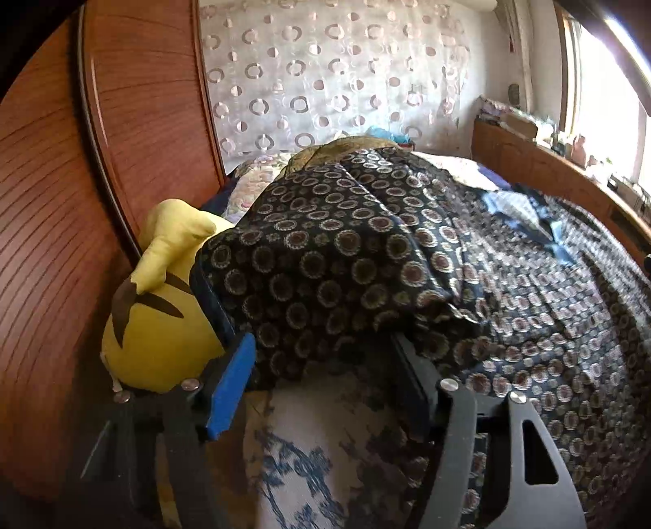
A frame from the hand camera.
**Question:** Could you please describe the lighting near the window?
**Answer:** Very bright, overexposed daylight

**Question:** Which is closest to the camera between the spot at 347,250 and the spot at 509,127?
**Answer:** the spot at 347,250

**Question:** Tell which is farther away: the spot at 162,211 or the yellow plush toy at 159,313.
**Answer:** the spot at 162,211

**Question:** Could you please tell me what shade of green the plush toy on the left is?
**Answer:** The plush toy is actually yellow with brown markings, not green.

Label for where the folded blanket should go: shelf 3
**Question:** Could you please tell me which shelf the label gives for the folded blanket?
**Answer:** The label says the folded blanket should go on shelf 3.

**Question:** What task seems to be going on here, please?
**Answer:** Arranging bedding, perhaps making a bed

